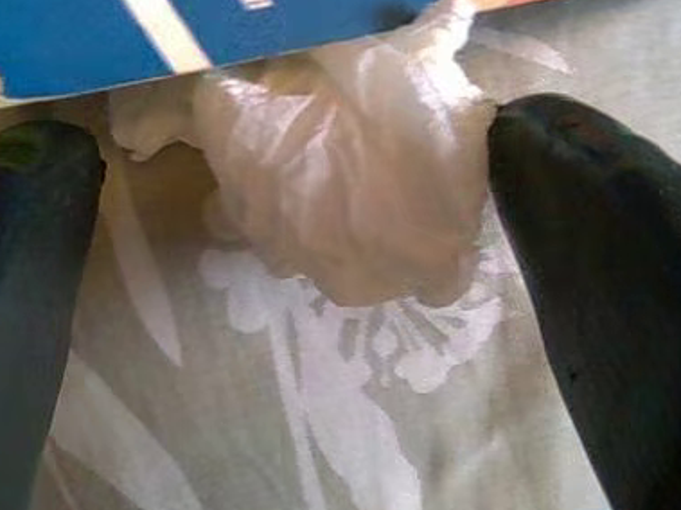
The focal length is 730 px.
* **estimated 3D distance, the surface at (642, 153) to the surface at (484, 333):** 6.7 cm.
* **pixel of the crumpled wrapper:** (340, 184)
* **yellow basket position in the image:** Can't see any yellow basket.
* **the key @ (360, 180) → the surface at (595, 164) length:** Not in frame.
